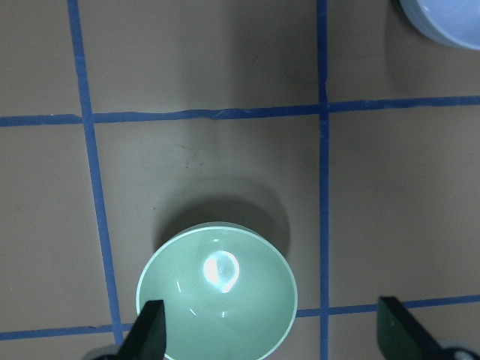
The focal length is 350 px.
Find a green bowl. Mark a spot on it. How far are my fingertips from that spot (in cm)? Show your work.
Where the fingertips would meet: pixel (269, 306), depth ≈ 16.0 cm
Green bowl: pixel (226, 285), depth ≈ 38.7 cm
Ahead = object depth − fingertip depth = 38.7 − 16.0 = 22.7 cm
Right of the fingertips ≈ -3.0 cm
Down from the fingertips ≈ 5.8 cm
Straight-line distance = √(ahead² + right² + down²) = √(22.7² + (-3.0)² + 5.8²) = 23.6 cm
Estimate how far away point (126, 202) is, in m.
0.37
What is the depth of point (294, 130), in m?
0.36
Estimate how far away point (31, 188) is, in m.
0.36
